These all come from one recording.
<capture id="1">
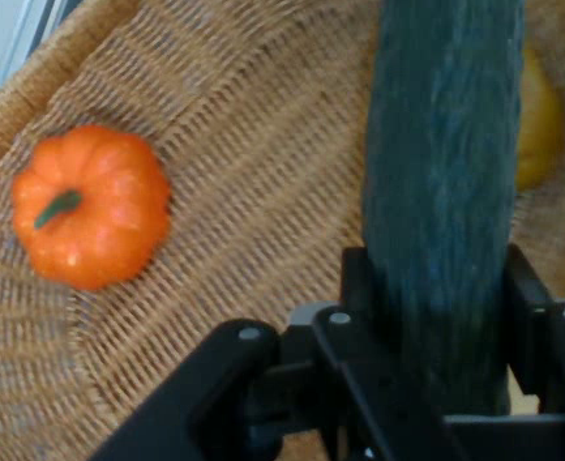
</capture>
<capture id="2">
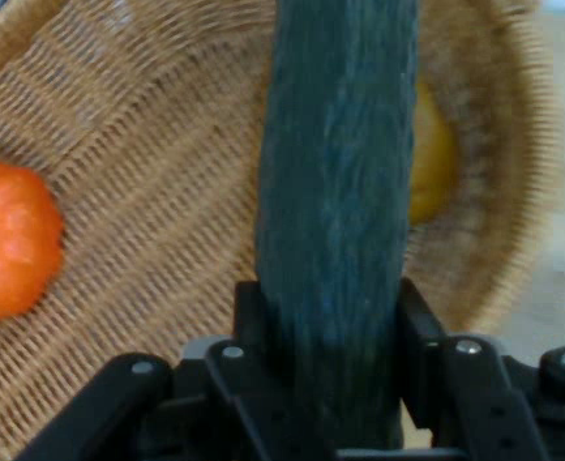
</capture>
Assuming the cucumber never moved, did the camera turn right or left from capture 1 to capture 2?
right

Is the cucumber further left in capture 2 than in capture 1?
yes

